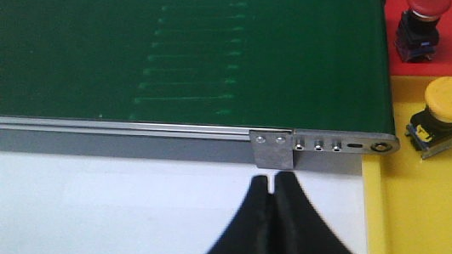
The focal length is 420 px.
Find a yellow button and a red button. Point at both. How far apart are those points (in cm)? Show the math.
Yellow button: pixel (451, 99), depth ≈ 31.7 cm
Red button: pixel (428, 0), depth ≈ 37.4 cm
Gap in the image plane ≈ 8.7 cm
Depth gap = 37.4 − 31.7 = 5.7 cm
Straight-line distance = √(gap in the image plane² + depth gap²) = √(8.7² + 5.7²) = 10.4 cm
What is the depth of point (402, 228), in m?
0.341
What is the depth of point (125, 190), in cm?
37.5
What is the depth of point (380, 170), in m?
0.342
